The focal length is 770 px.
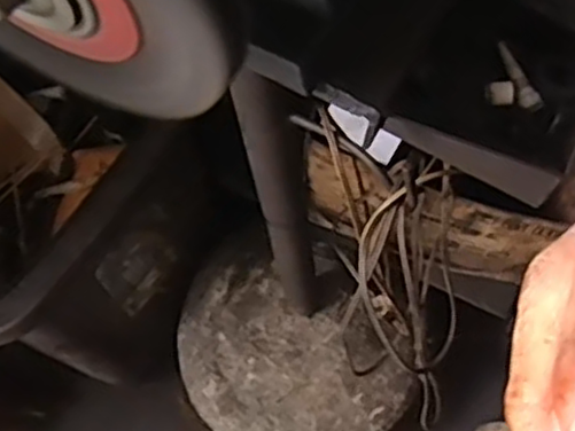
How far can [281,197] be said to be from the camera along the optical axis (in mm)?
733

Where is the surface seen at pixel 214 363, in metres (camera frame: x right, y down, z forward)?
(-0.100, 0.211, 1.191)

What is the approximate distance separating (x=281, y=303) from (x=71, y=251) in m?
0.337

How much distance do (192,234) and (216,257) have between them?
8.2 cm

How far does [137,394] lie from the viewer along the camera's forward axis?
4.558ft

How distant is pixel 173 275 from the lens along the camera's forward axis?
1240 millimetres

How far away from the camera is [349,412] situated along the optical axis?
1.152 m

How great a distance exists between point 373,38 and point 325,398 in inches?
33.25

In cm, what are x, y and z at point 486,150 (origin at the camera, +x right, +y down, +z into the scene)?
(9.9, -3.2, 37.4)

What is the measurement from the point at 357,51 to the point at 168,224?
81.3 centimetres

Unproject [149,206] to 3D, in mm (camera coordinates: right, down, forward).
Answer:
(-182, -16, 1093)

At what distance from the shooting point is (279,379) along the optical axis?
1.144 meters

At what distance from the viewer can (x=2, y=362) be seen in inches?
52.27

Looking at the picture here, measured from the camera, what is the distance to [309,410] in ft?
3.771

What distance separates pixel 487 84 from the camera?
1.420 ft

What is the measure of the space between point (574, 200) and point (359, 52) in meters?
0.698

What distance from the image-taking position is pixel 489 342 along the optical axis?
3.811 ft
